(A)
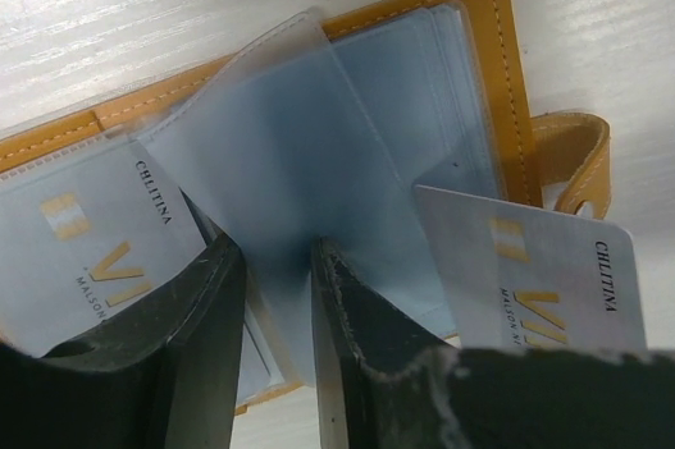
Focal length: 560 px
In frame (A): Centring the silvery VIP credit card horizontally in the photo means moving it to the left.
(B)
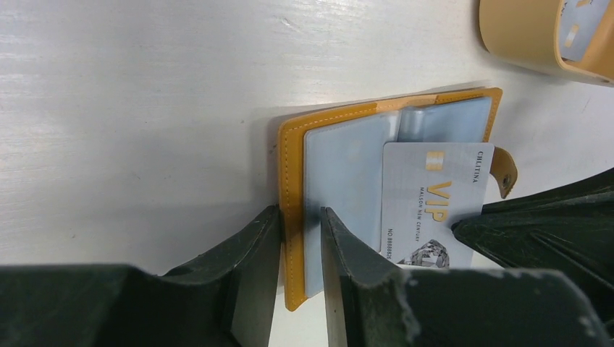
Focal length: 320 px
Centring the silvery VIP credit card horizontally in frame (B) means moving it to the left.
